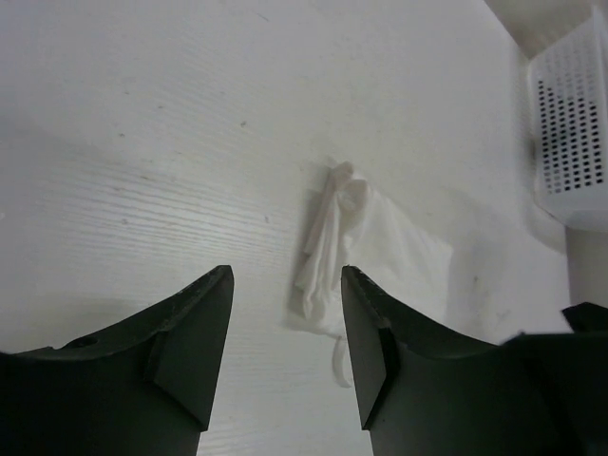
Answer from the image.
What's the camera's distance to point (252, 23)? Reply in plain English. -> 10.2 inches from the camera.
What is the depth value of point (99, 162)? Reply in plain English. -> Around 7.3 inches.
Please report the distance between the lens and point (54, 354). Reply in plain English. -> 2.5 inches, roughly.
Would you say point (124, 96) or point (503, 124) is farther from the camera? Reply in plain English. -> Point (503, 124) is the more distant one.
